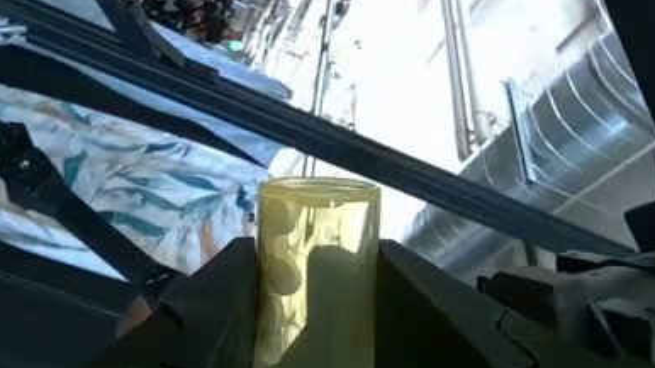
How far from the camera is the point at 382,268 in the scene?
0.10 m

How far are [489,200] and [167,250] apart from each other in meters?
2.20

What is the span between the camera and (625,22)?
0.29 meters

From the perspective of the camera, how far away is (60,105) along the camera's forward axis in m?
2.81

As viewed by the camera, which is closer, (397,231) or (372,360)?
(372,360)

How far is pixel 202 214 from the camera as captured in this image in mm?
2850

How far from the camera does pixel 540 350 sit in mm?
67

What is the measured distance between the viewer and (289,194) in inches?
3.91

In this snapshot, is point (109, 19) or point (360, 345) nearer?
point (360, 345)

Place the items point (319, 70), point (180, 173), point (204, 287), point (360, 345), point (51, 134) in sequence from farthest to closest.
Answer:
point (319, 70) → point (180, 173) → point (51, 134) → point (360, 345) → point (204, 287)

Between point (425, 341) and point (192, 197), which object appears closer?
point (425, 341)

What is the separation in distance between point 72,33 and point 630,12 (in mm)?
448

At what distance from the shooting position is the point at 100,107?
2861 millimetres

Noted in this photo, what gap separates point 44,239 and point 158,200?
641 millimetres

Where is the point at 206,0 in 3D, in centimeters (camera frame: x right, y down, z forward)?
(-110.8, -166.6, 486.6)

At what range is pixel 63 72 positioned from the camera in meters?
2.71

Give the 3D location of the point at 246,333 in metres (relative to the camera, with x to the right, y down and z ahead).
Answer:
(-0.013, 0.023, 0.086)

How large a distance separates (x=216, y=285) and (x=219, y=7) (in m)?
5.17

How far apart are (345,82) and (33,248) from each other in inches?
118.09

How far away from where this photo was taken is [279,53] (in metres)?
4.84

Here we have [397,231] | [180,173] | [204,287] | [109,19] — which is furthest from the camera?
[397,231]

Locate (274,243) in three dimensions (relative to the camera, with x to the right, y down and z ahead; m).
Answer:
(-0.010, 0.011, 0.099)

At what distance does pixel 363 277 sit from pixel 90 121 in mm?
3050
